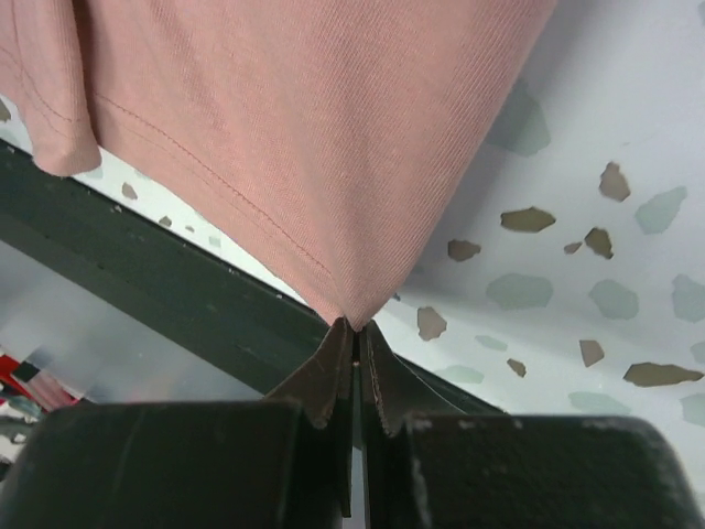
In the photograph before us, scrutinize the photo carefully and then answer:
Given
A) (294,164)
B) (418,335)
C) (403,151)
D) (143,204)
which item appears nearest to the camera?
(403,151)

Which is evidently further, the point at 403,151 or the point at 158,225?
the point at 158,225

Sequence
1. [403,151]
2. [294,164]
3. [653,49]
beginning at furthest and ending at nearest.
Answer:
[294,164]
[403,151]
[653,49]

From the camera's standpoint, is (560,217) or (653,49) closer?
(653,49)

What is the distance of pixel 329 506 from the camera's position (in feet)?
0.202

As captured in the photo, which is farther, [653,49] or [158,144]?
[158,144]

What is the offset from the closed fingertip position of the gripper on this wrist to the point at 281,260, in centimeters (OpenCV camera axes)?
(-2.8, -2.2, 1.0)

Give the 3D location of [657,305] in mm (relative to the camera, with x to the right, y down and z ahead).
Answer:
(80, 9, 116)

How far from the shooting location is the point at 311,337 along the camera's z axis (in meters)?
0.209

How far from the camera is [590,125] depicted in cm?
9.3

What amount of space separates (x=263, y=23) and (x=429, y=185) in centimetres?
5.4

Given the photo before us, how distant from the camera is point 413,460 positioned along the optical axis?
3.2cm

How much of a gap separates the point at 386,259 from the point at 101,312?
28.0 centimetres

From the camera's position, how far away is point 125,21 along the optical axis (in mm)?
122

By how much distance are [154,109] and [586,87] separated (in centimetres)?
12.6

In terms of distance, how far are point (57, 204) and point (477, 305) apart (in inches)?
8.89

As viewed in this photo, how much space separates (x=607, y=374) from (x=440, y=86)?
0.362ft

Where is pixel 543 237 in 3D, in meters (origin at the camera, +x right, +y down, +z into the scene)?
(0.049, -0.009, 0.117)

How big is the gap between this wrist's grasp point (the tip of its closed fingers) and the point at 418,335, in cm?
3.5

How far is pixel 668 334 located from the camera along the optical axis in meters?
0.121

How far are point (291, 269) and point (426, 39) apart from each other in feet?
0.304

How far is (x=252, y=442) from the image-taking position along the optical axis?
0.032 m

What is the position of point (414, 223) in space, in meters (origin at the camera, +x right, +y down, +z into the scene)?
(0.014, -0.012, 0.111)

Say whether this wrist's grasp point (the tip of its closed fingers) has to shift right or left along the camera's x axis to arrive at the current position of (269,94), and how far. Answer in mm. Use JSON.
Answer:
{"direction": "left", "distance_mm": 23}

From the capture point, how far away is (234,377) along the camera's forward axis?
11.24 inches

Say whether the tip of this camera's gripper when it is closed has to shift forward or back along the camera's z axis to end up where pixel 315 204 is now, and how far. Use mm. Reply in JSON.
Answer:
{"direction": "back", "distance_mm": 24}

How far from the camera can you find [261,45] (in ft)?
0.341
